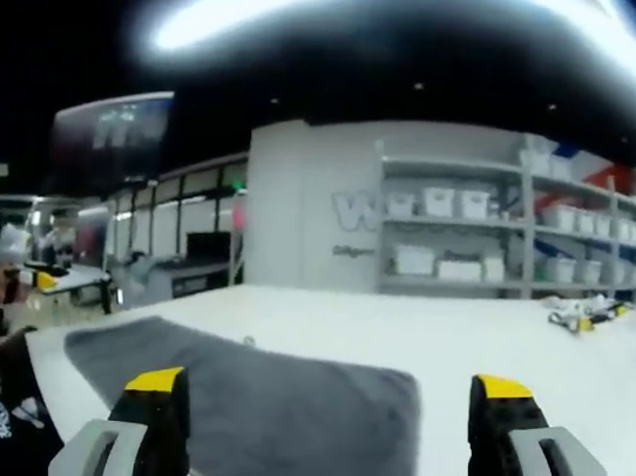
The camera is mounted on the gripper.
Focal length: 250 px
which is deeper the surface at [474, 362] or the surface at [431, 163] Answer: the surface at [431, 163]
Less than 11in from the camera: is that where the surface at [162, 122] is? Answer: no
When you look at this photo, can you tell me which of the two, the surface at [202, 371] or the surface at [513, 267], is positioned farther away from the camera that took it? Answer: the surface at [513, 267]
